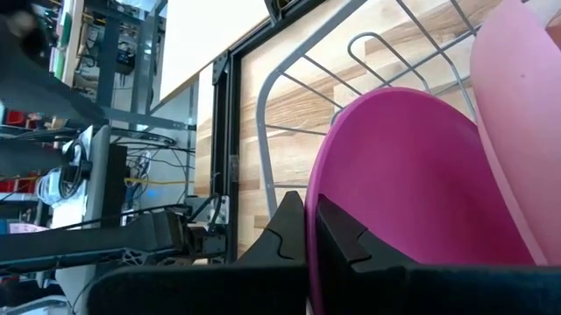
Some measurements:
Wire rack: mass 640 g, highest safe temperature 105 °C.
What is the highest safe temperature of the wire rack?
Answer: The wire rack's highest safe temperature is 105 °C.
Looking at this photo, what's the depth of the magenta plate at (412, 175)?
Answer: 156 mm from the camera.
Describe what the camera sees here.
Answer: A dark gripper is holding the rim of an object, next to a wire rack on a light wooden surface. A lighter pink item is at the right. On the left, past a black metal frame, there is a cluttered area with cables and equipment.
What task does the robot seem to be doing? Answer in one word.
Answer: Racking
